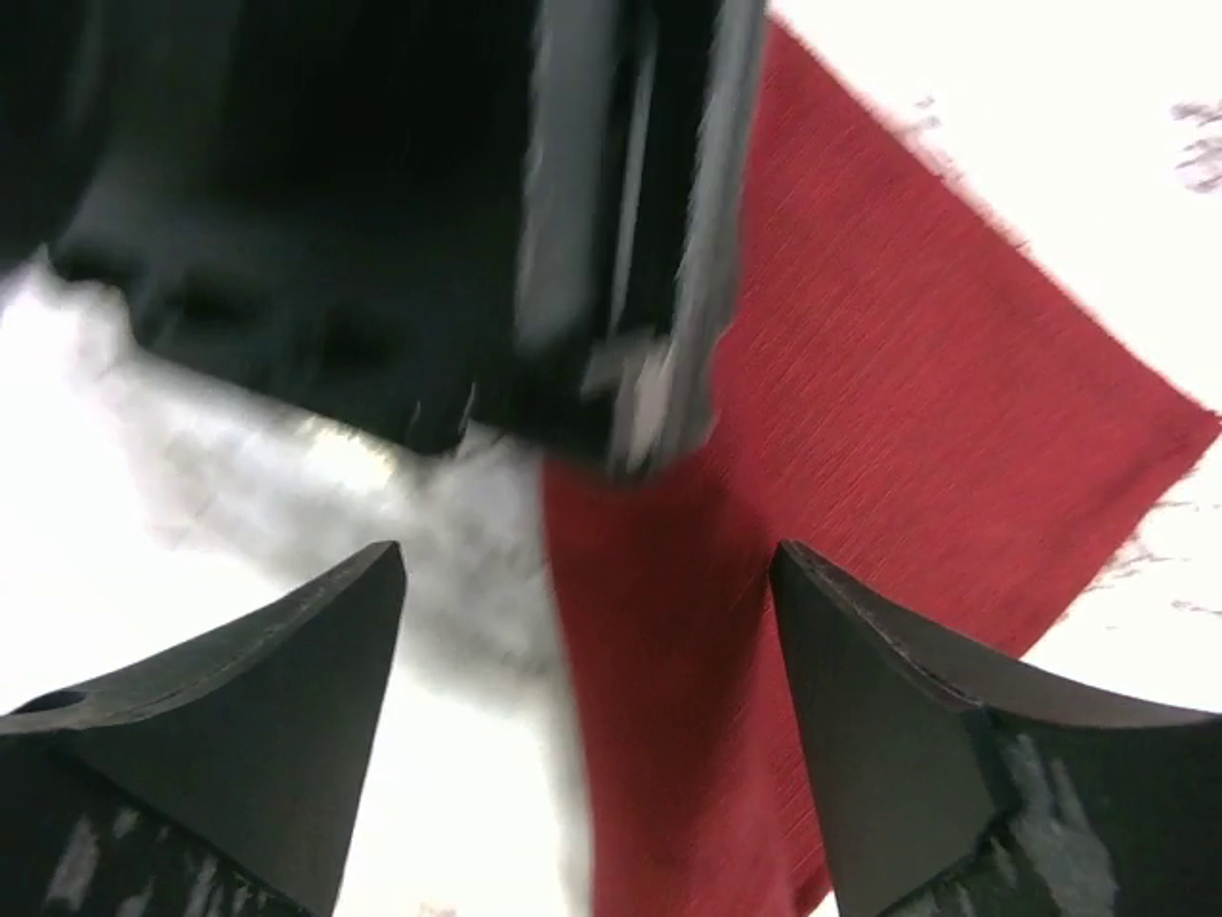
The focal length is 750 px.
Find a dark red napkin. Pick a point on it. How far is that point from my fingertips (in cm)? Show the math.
Where the fingertips would meet: at (585, 561), depth ≈ 14.9 cm
Dark red napkin: at (930, 421), depth ≈ 18.5 cm
Forward = object depth - fingertip depth = 18.5 - 14.9 = 3.6 cm
Right of the fingertips ≈ 8.4 cm
Down from the fingertips ≈ -3.0 cm
Distance = √(forward² + right² + down²) = √(3.6² + 8.4² + (-3.0)²) = 9.6 cm
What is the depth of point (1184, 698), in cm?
21.1
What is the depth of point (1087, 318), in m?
0.18
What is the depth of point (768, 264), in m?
0.17
